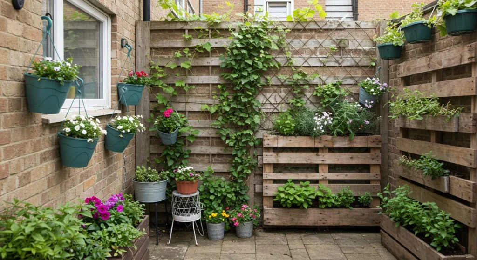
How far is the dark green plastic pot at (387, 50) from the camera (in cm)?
430.9
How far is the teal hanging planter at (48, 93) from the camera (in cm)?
231.4
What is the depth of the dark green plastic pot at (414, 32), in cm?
365.4
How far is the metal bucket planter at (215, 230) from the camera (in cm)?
443.4
